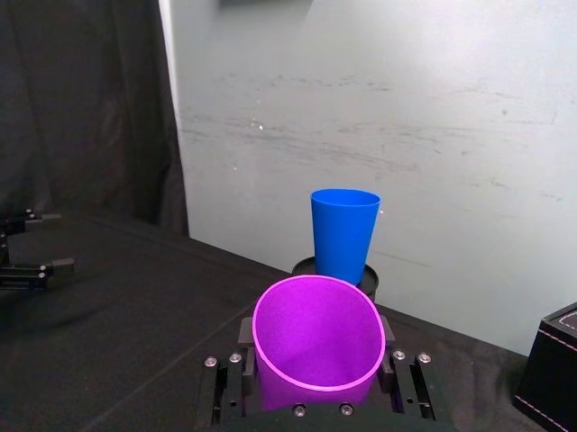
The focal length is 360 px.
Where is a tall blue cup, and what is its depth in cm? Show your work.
Position in the image: (343, 211)
Edges: (313, 226), (370, 240)
Apparent size = √((370 - 313)² + (240 - 226)²) = 59 px
Real size ≈ 5.2 cm
Distance from the camera = focal length · real size / apparent size = 360 · 5.2 / 59 = 31.7 cm
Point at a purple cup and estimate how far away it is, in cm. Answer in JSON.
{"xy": [317, 328], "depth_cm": 17.1}
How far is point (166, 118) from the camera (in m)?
0.986
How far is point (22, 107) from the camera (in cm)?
72.0
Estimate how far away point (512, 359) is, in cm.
38.6
